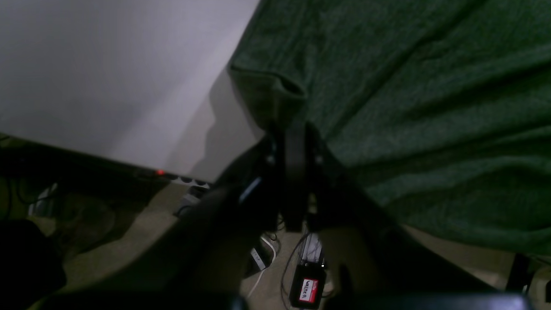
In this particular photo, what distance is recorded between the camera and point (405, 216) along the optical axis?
0.471ft

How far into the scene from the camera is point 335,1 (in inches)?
5.30

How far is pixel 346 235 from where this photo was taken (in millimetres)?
72

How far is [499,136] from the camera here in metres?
0.147

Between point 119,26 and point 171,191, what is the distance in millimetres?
768

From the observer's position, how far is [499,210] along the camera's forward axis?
16.2 cm

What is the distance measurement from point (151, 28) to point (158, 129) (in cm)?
5.1

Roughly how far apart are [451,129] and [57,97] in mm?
206

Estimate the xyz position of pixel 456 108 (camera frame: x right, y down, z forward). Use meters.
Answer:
(0.104, -0.027, 0.143)

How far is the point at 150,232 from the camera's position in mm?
839

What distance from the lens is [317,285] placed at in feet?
2.709

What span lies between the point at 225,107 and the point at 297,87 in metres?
0.040

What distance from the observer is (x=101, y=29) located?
0.427ft

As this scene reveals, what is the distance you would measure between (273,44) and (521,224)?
0.198m

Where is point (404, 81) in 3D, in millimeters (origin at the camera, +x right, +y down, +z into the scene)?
(72, -41, 140)

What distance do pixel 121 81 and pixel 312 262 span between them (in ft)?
2.735

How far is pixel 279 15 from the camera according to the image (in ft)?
0.439

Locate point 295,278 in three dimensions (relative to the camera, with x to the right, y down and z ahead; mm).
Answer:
(66, 409, 859)
